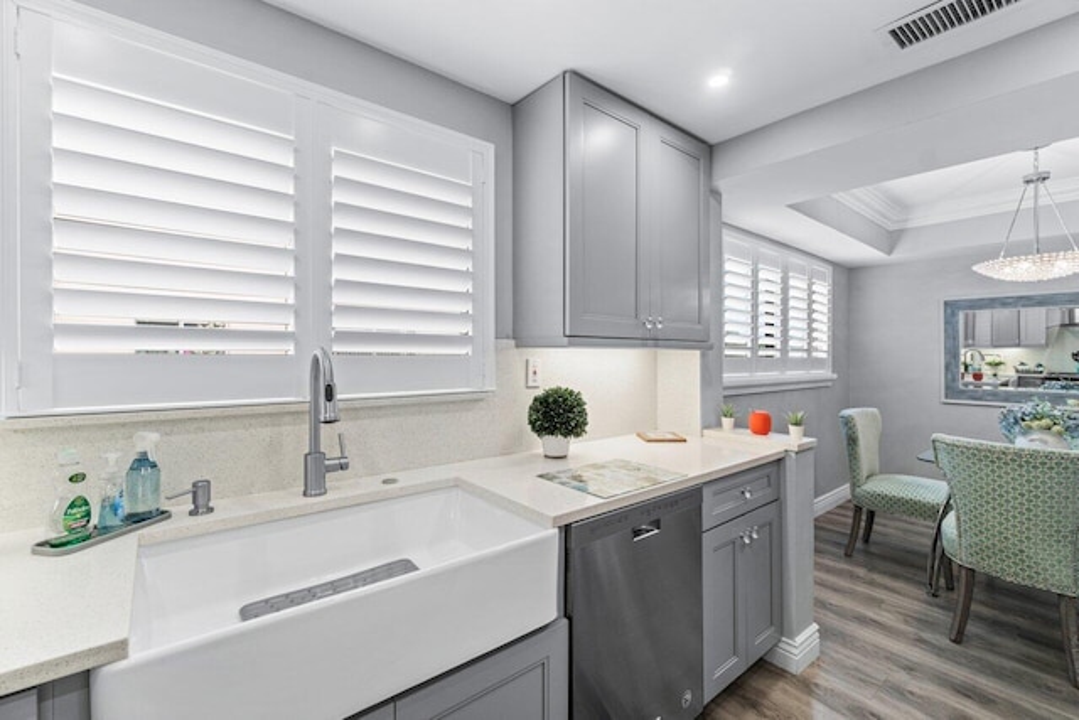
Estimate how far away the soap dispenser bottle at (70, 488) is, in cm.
110.4
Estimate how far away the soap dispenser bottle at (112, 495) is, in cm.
114.8
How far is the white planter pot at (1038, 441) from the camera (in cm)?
264.6
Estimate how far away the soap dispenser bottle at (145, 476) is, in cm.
120.3
